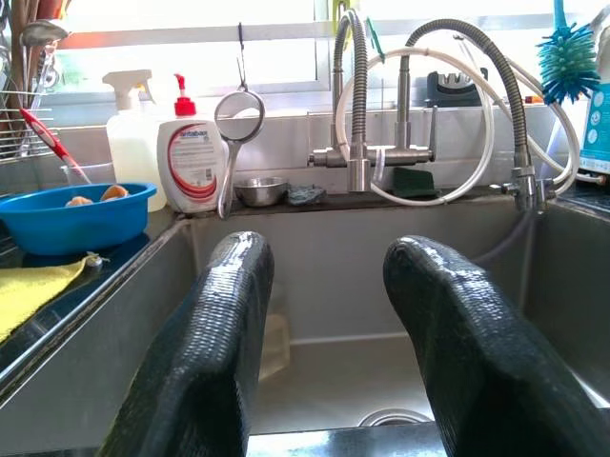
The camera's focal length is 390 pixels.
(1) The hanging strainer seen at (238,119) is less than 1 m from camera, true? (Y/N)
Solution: Y
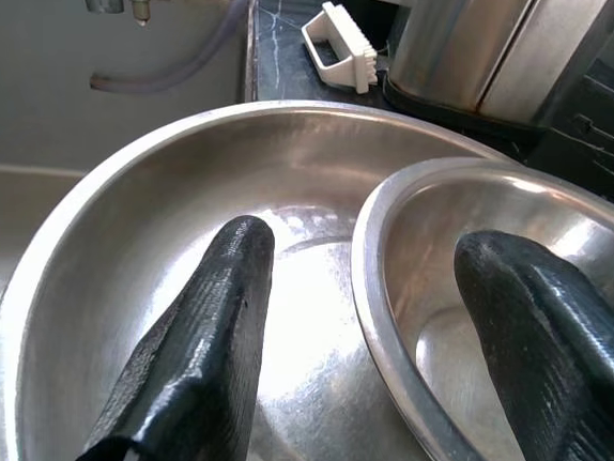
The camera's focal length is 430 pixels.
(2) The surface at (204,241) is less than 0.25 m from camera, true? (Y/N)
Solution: Y
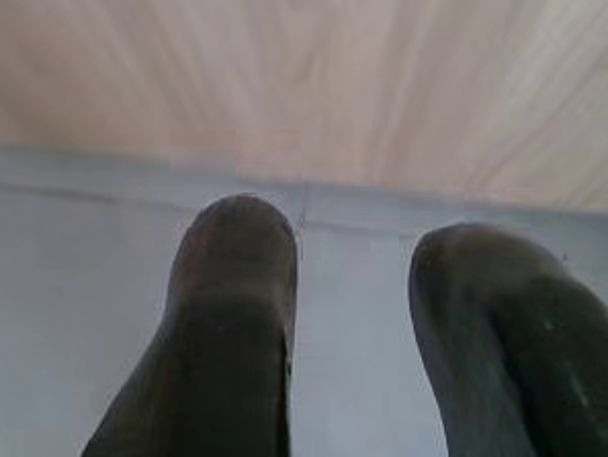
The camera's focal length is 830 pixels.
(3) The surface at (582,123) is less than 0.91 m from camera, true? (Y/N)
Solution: Y
